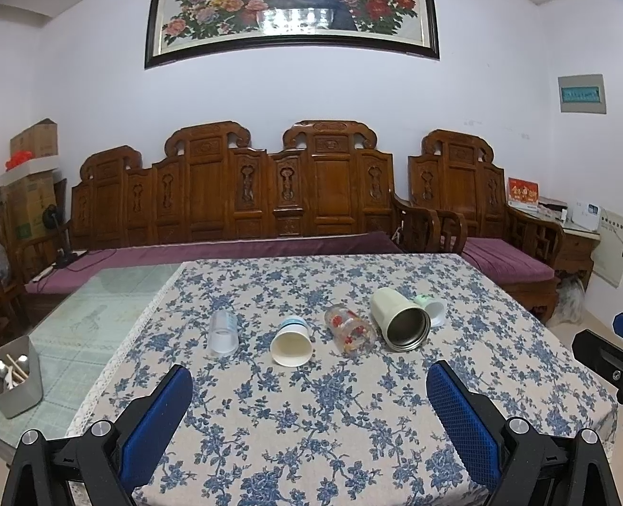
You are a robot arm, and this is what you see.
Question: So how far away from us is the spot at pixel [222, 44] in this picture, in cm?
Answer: 135.7 centimeters.

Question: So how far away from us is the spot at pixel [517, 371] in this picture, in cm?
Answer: 41.2 centimeters.

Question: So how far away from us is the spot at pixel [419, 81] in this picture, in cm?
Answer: 147.5 centimeters.

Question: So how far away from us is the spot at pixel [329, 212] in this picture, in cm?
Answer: 159.3 centimeters.

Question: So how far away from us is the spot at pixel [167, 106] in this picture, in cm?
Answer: 145.9 centimeters.

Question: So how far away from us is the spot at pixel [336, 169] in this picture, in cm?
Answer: 157.4 centimeters.

